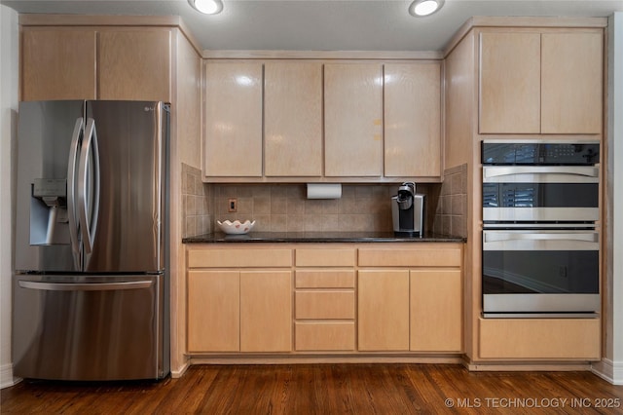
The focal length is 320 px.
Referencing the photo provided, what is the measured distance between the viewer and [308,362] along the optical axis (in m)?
2.28

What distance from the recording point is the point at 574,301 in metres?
2.12

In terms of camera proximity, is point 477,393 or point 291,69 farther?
point 291,69

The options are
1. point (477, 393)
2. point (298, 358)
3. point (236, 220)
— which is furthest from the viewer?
point (236, 220)

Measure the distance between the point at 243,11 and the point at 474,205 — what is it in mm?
2001

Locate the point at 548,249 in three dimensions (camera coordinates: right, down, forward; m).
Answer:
(1.58, 0.28, 2.11)

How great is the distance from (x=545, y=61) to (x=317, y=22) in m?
1.56

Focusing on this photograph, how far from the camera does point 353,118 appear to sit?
2600 mm

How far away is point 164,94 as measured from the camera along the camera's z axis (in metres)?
2.12

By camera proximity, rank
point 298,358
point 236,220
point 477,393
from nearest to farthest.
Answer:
point 477,393, point 298,358, point 236,220

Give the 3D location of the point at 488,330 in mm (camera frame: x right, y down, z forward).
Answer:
(1180, 823, 2123)

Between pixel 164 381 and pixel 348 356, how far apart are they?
4.08 feet

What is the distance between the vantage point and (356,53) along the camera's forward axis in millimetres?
2574

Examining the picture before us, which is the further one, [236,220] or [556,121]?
[236,220]

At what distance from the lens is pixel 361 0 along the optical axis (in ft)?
6.56

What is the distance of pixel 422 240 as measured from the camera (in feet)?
7.33

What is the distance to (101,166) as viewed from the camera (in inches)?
77.0

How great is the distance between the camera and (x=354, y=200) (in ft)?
9.58

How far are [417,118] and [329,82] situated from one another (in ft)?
2.54

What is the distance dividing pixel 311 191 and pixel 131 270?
57.1 inches

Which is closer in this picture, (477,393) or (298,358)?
(477,393)

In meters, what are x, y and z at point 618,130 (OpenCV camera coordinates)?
(2.03, -0.51, 2.10)

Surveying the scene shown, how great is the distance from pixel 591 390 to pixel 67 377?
10.6ft
